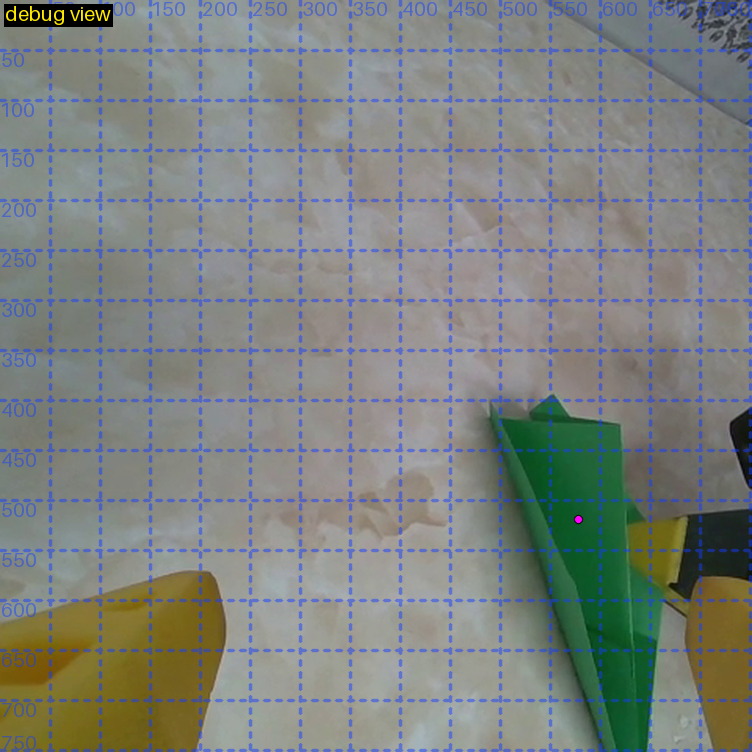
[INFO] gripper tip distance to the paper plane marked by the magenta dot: 211 mm
